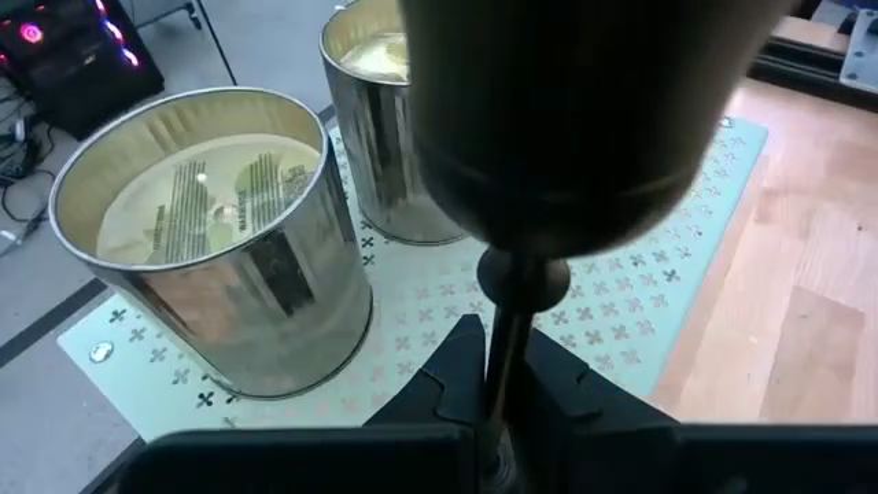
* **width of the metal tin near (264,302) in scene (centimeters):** 6.9
